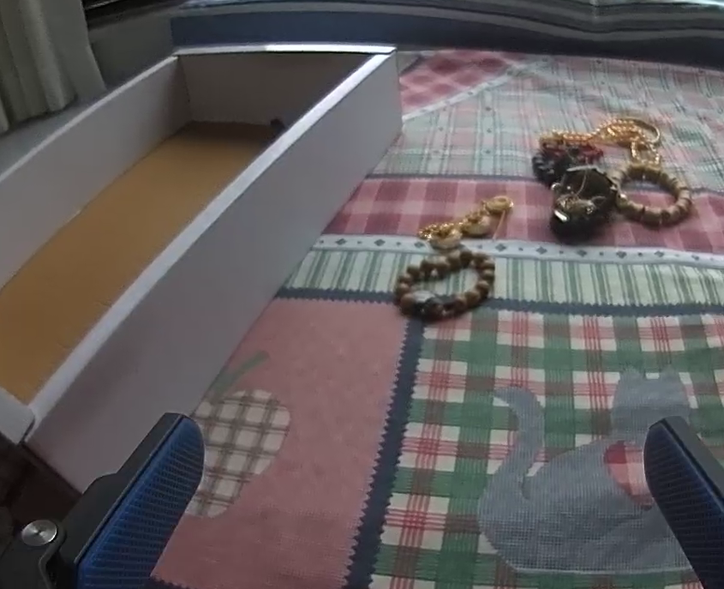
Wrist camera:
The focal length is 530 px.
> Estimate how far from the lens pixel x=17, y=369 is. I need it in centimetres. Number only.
38.1
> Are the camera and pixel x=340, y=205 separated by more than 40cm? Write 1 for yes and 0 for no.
1
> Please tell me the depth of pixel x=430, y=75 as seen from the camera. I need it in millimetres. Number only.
686
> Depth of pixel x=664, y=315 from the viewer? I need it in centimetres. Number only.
33.8
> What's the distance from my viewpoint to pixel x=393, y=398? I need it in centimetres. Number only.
32.5
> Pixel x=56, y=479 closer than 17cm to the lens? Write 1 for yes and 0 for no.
0
